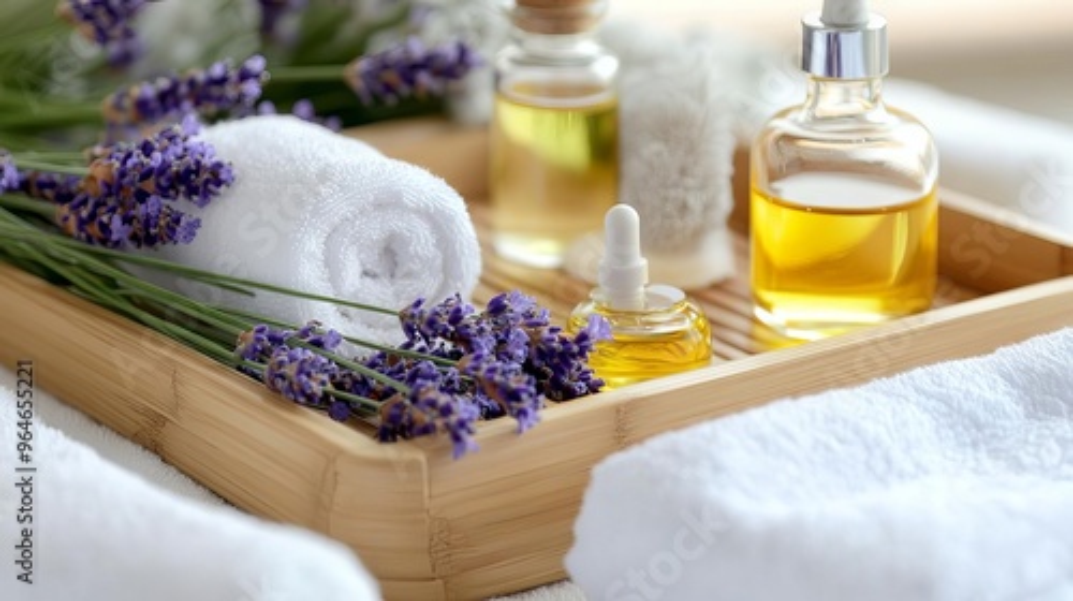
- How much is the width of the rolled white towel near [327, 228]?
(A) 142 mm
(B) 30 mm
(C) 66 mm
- (C) 66 mm
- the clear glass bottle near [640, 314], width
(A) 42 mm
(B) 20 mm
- (A) 42 mm
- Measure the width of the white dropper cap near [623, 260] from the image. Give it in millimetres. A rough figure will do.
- 15 mm
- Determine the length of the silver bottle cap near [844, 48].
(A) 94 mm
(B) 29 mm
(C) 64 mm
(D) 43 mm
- (B) 29 mm
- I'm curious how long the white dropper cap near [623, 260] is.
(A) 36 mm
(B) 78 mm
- (A) 36 mm
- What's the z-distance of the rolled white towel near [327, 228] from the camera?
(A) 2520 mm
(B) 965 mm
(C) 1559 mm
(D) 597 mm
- (B) 965 mm
